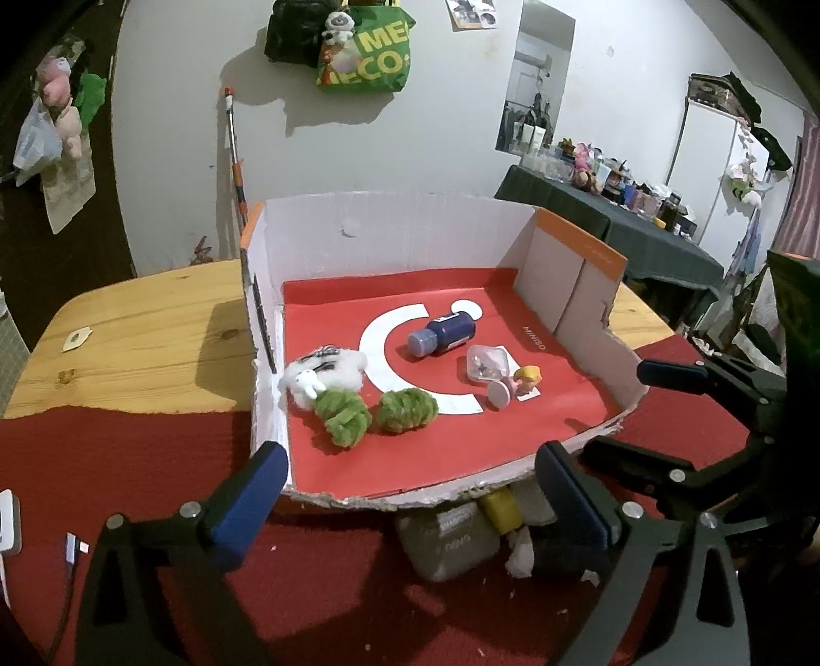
To get to the spot where the cardboard box at (340,234) is, the green plush at (411,408) should go, by the camera's axes, 59 millimeters to the left, 131 millimeters up and 67 millimeters forward.
The position of the dark blue bottle at (448,331), relative to the cardboard box at (340,234) in the camera's left/right, up/down and forward/back directions, is 88 millimeters to the right, 83 millimeters down and 8 millimeters back.
